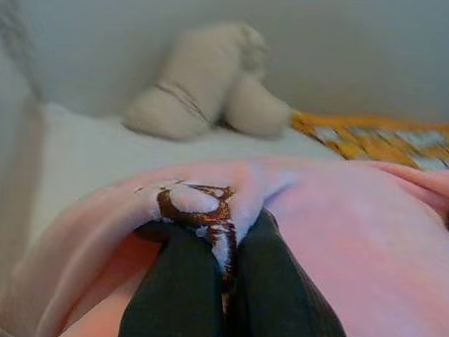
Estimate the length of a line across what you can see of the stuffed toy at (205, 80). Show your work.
Real span ~ 27.2 cm
Endpoints: (203, 28), (208, 130)
Span in pixels = sqrt((208 - 203)**2 + (130 - 28)**2) = 102 px
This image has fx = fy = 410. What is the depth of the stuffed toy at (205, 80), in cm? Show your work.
Distance from the camera = focal length * real span / span in pixels = 410 * 27.2 / 102 = 109.3 cm
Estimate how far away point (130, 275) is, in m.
0.09
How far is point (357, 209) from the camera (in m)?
0.13
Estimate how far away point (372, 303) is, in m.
0.10
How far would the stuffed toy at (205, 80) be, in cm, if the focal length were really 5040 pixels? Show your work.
Distance from the camera = focal length * real span / span in pixels = 5040 * 27.2 / 102 = 1344.0 cm
